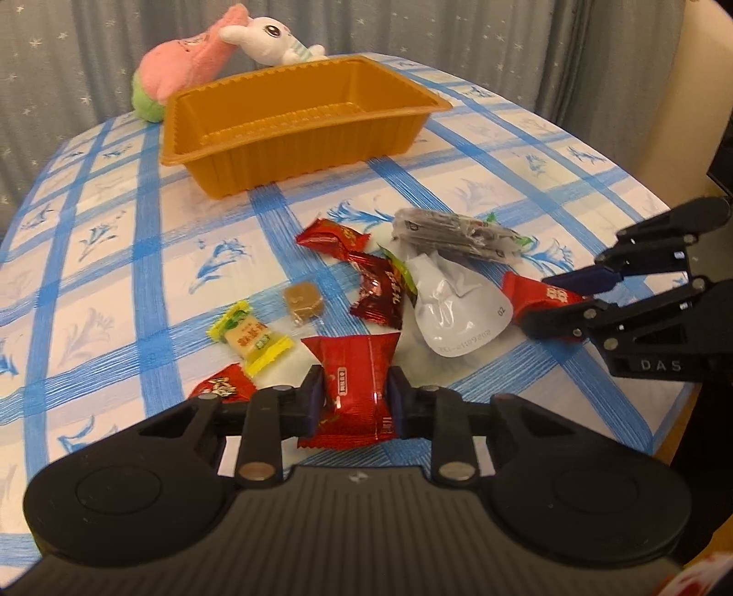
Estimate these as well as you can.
Input: Depth of the spot at pixel (184, 488) from the viewer (millimetres)? Roughly is fine.
Output: about 50 millimetres
Input: The spot at pixel (361, 361) or the spot at pixel (101, 206), which one's closer?
Output: the spot at pixel (361, 361)
Input: I need to know which is nearer the camera, the spot at pixel (586, 240) or the spot at pixel (222, 318).
Output: the spot at pixel (222, 318)
Input: What depth does the camera see the spot at pixel (566, 189) at (millimetres)? Roughly is fine.
Output: about 311 millimetres
Input: I'd like the distance from the camera to the spot at pixel (601, 163). Give it in millimetres. Roughly is fine.
Output: about 363 millimetres
Input: The spot at pixel (361, 361) is how far from the spot at pixel (586, 240) (millimetres)? Roughly is fine.
Output: about 247 millimetres
